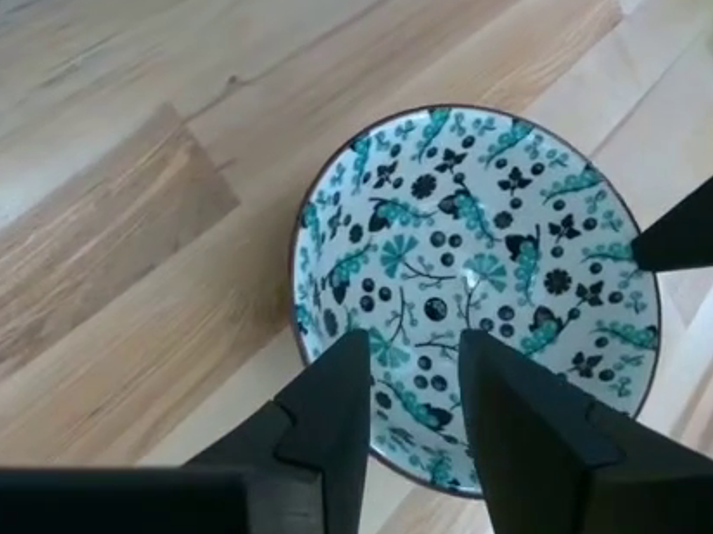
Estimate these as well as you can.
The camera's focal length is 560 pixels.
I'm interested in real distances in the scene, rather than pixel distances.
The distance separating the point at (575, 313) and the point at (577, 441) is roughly 13.7 cm.
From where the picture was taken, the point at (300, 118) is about 20.8 cm away.
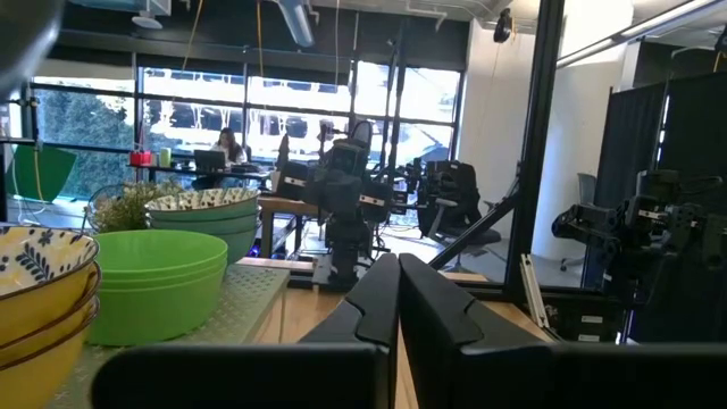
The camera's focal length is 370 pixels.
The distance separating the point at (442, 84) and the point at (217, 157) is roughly 262.1 cm.
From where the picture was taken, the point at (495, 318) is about 6.7 cm away.
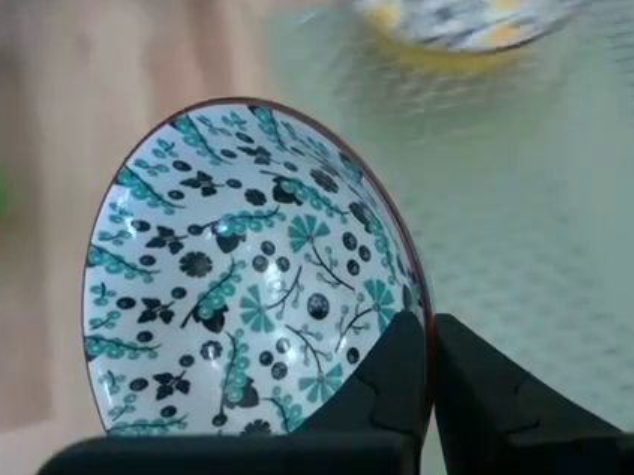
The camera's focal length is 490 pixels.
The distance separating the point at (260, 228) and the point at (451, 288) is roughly 21.0 cm.
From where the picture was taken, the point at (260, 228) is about 18.0 cm away.
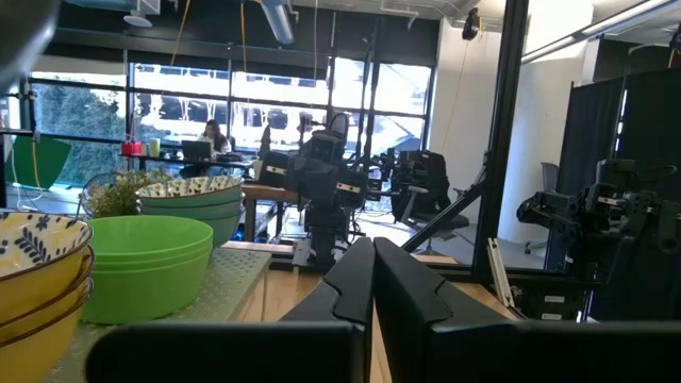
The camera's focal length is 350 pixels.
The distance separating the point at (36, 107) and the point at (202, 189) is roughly 515.3 cm.
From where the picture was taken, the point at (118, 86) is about 408.4 cm away.
